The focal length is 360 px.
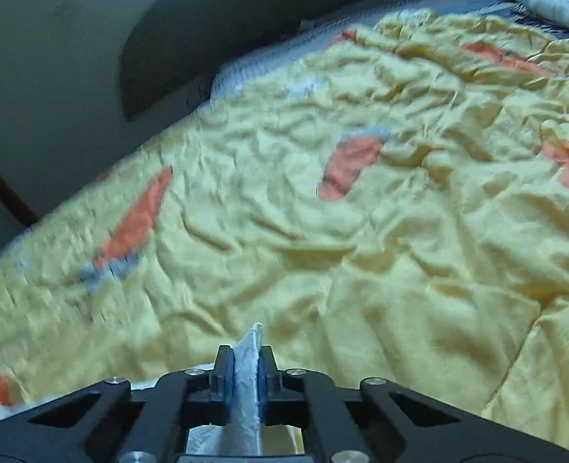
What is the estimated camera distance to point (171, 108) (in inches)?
49.76

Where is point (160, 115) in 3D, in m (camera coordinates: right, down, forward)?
(-0.460, -0.453, 1.274)

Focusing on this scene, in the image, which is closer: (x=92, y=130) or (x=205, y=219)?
(x=205, y=219)

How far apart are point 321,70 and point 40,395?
468 mm

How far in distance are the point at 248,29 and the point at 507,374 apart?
1292 mm

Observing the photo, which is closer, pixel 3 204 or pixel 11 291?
pixel 11 291

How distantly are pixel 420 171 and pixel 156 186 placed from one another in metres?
0.323

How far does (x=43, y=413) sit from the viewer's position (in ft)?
0.195

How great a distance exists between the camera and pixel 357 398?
83 mm

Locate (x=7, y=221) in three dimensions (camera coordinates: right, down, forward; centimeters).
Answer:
(-130.4, -8.7, 135.3)

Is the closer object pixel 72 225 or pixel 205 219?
pixel 205 219

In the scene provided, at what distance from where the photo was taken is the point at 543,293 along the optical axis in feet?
0.401

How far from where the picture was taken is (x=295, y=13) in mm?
1111

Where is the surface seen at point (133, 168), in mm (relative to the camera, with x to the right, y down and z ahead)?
(-242, -107, 548)

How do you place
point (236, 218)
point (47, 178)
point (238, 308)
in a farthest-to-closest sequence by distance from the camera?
point (47, 178)
point (236, 218)
point (238, 308)

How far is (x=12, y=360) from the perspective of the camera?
0.291m

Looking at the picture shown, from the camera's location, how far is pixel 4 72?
1.056m

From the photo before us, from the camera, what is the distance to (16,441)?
0.045 metres

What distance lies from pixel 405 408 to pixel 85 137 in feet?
5.008

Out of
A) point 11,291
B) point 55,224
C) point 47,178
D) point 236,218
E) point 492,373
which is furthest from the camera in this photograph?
point 47,178

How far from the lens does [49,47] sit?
3.477 ft

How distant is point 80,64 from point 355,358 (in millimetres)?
1449

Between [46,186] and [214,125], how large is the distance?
4.310 ft
